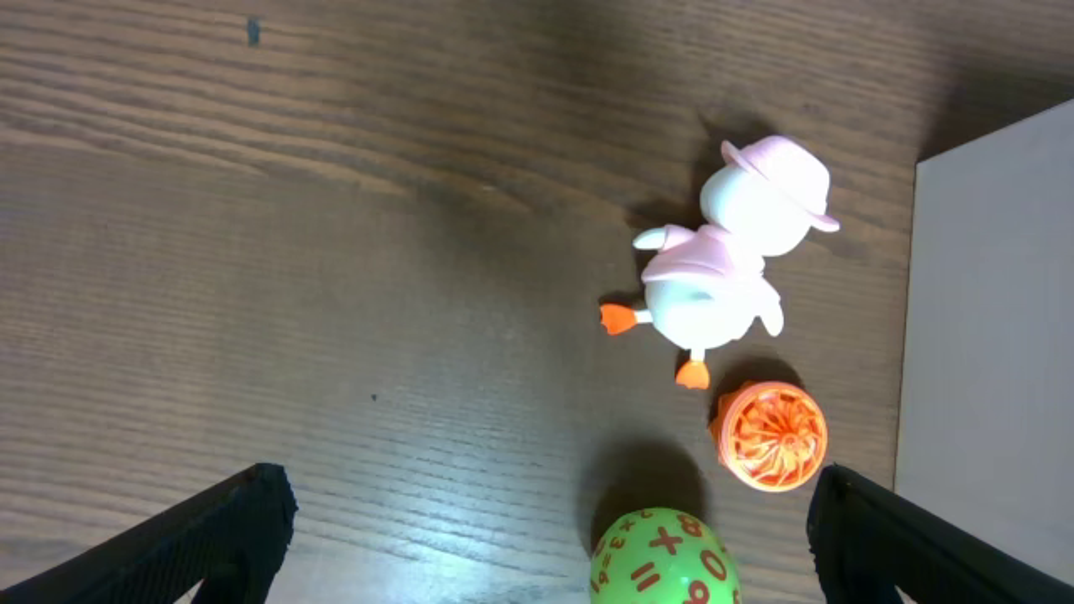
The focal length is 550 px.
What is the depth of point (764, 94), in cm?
29.2
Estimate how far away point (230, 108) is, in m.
0.28
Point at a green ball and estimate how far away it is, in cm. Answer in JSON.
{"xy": [662, 559], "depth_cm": 22.0}
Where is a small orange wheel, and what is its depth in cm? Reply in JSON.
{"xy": [769, 428], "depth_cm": 25.7}
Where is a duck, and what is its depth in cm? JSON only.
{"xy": [710, 292], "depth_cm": 23.4}
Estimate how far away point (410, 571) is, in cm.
26.8
